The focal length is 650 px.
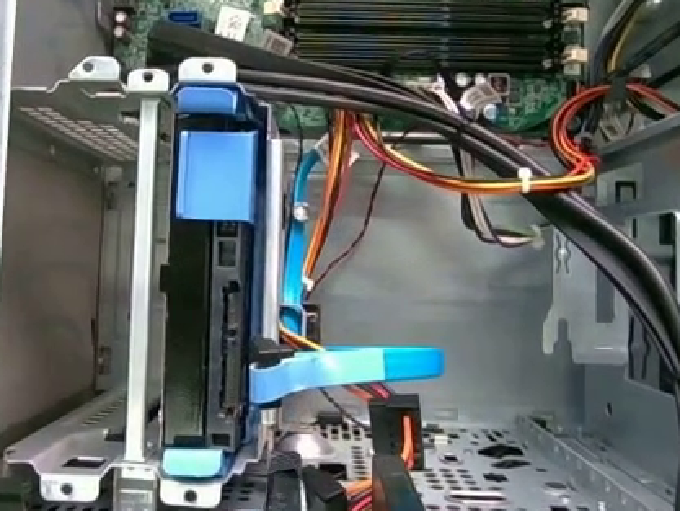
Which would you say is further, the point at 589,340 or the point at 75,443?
the point at 589,340

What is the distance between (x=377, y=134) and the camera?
26.8 centimetres

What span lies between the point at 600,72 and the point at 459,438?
19.2cm

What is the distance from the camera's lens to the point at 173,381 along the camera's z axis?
18.7 cm

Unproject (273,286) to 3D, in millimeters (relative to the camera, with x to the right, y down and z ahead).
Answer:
(-21, 9, 197)

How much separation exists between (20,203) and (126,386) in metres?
0.110

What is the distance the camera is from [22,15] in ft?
0.745

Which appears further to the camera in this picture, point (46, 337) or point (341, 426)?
point (341, 426)

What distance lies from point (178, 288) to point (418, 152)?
18.8cm

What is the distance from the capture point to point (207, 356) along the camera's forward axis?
189mm

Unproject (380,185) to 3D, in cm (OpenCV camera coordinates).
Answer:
(2.1, -3.8, 34.5)

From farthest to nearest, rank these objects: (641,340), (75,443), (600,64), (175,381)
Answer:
1. (600,64)
2. (641,340)
3. (75,443)
4. (175,381)

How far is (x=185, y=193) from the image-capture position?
18.3 centimetres

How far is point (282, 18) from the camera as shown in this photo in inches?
12.43

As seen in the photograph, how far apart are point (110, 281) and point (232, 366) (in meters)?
0.170

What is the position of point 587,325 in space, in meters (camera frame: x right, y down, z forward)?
(0.107, 0.030, 0.287)

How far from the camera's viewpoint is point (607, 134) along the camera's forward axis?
328mm

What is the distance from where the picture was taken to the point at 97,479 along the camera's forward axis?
0.182 meters

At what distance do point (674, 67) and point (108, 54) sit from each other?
0.967 feet

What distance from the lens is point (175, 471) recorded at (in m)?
0.178

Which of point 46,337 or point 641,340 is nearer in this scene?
point 46,337

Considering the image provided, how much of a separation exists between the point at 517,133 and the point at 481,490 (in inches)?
6.94

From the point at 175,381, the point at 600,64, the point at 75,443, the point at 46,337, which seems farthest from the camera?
the point at 600,64
